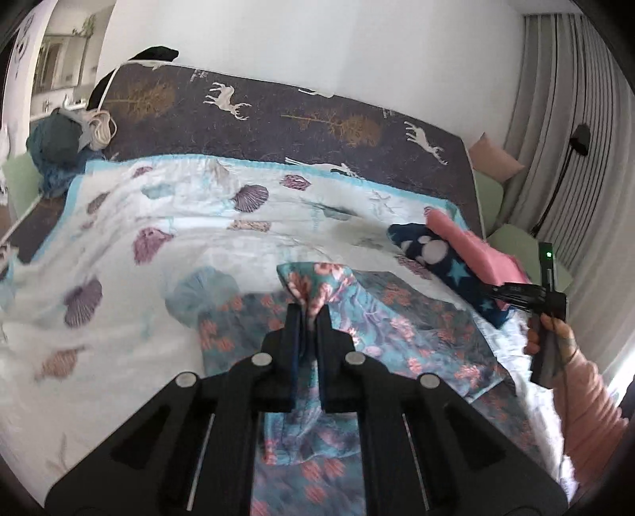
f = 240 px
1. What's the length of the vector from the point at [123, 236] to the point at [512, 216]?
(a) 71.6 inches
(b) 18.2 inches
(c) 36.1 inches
a
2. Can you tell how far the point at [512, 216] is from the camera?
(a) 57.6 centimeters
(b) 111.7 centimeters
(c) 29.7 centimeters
b
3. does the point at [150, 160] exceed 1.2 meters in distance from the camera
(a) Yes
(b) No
b
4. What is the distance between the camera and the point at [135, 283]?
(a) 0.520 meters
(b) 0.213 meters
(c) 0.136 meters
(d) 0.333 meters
d
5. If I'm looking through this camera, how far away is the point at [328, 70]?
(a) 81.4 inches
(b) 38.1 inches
b
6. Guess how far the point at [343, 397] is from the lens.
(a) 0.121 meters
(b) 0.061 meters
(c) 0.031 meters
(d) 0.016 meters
b
